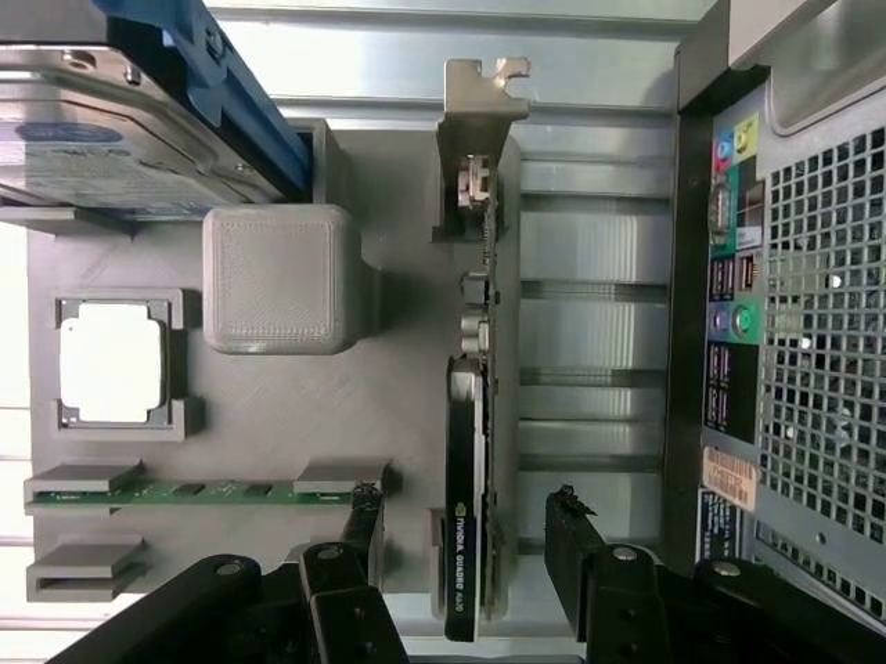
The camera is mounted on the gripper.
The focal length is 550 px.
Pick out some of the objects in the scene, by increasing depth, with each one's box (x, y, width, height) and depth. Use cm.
gray plastic cube: [204, 205, 168, 151]; 10.3 cm
hard drive: [0, 0, 311, 221]; 11.3 cm
green RAM stick: [32, 479, 320, 29]; 22.6 cm
gray plastic board: [29, 131, 490, 461]; 24.5 cm

